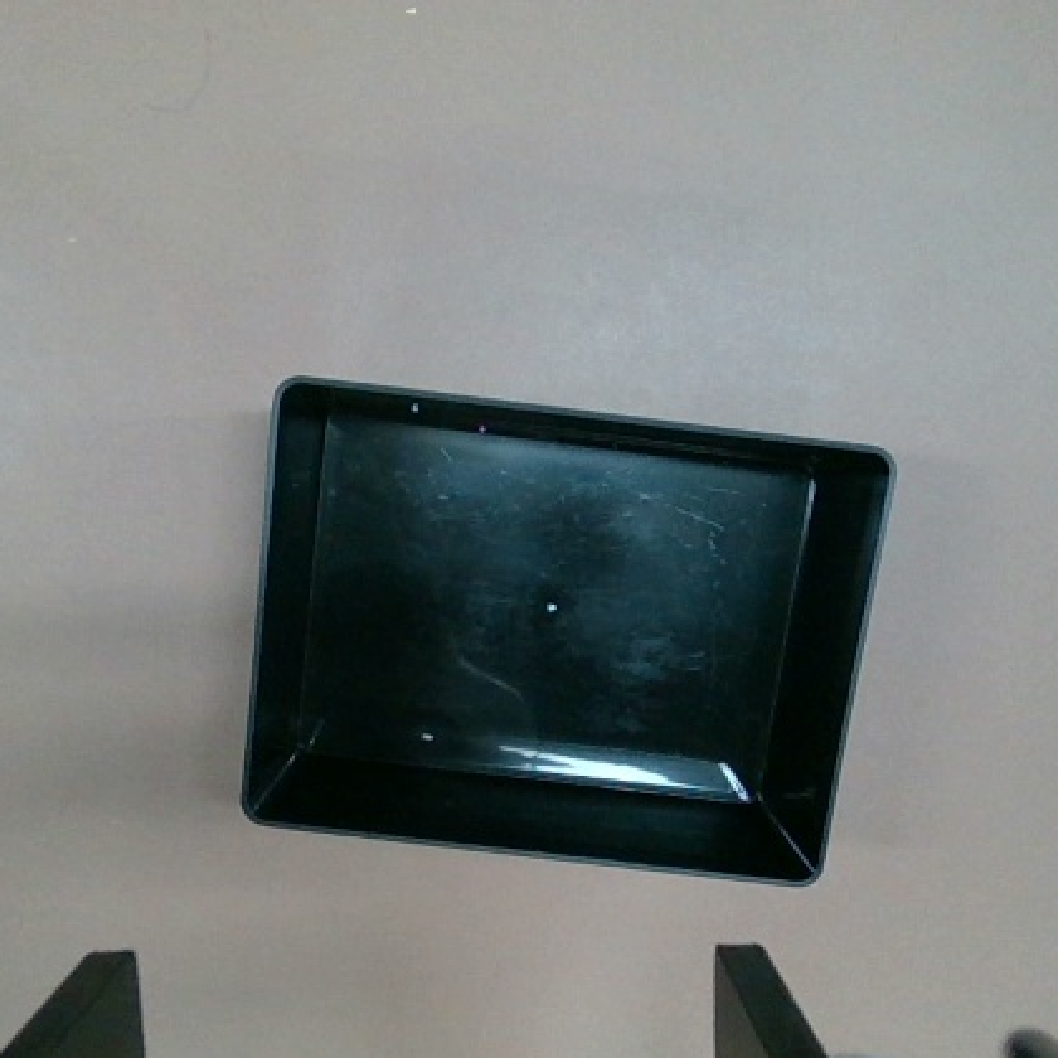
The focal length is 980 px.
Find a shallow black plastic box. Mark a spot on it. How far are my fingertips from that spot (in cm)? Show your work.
Where the fingertips would meet: at (428, 963), depth: about 16.4 cm
Shallow black plastic box: at (555, 631), depth: about 61.2 cm
Forward = object depth - fingertip depth = 61.2 - 16.4 = 44.8 cm
Right of the fingertips: about 5.0 cm
Down from the fingertips: about -4.6 cm
Total distance = sqrt(forward^2 + right^2 + down^2) = sqrt(44.8^2 + 5.0^2 + (-4.6)^2) = 45.3 cm
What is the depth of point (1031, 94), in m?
0.554
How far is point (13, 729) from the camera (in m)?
0.627
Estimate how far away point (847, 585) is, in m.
0.541
